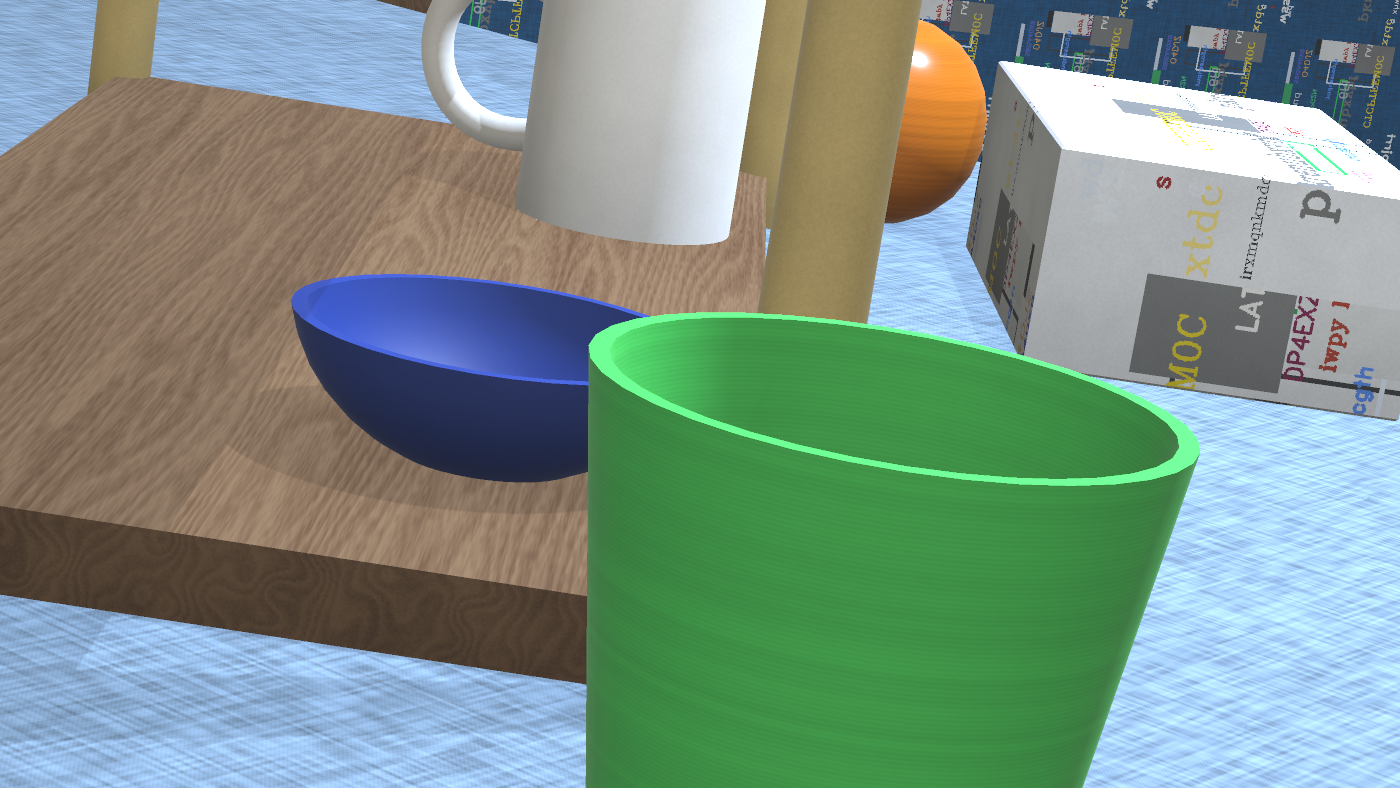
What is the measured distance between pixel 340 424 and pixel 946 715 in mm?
289

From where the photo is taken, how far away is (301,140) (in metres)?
1.018

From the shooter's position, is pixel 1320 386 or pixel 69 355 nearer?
pixel 69 355

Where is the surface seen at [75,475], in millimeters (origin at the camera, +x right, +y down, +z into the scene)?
(-122, 16, 628)

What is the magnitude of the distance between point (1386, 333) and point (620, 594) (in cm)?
53.7

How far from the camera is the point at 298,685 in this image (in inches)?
22.94

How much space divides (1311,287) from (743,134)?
0.173 metres

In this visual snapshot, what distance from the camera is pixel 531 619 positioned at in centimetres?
60.5

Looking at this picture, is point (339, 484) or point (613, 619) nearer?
point (613, 619)

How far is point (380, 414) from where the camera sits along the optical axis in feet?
2.148

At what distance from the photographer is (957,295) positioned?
40.43 inches

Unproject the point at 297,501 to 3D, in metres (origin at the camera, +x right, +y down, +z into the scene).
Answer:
(-0.079, 0.021, 0.634)

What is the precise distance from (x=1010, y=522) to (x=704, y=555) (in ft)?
0.136

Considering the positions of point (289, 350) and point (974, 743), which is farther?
point (289, 350)

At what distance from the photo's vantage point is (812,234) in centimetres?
57.6

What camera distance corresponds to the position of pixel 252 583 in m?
0.604

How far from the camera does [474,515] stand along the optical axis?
643mm
